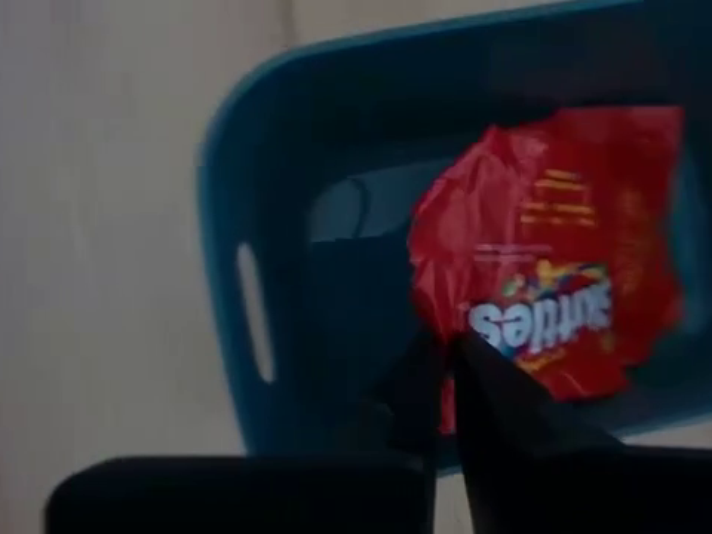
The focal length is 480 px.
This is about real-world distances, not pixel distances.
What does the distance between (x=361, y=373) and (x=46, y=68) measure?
13.9 centimetres

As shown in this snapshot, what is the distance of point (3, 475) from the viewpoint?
0.159m

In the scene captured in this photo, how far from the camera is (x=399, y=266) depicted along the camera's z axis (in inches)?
6.08

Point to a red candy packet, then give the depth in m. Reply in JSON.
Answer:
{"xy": [561, 252], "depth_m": 0.128}

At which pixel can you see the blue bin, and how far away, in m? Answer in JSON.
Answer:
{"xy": [257, 209], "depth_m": 0.133}

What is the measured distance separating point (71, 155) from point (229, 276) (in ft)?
0.287

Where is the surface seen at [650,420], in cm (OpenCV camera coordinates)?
(7.8, 4.1, 12.2)

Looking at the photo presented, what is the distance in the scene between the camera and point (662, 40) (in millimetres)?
114

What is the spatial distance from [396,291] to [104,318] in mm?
94

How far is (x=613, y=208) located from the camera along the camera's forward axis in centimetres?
13.5

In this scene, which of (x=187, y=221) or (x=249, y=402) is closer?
(x=249, y=402)

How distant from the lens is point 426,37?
3.96 inches

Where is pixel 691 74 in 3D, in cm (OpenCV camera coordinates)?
(9.5, -5.4, 13.0)

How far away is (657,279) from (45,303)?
192 millimetres

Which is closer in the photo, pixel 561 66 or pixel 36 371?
pixel 561 66

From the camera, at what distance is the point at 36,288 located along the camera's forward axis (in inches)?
6.26

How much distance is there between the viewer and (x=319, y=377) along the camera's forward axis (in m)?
0.154

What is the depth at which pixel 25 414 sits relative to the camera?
15.9 cm

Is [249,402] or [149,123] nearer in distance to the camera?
[249,402]
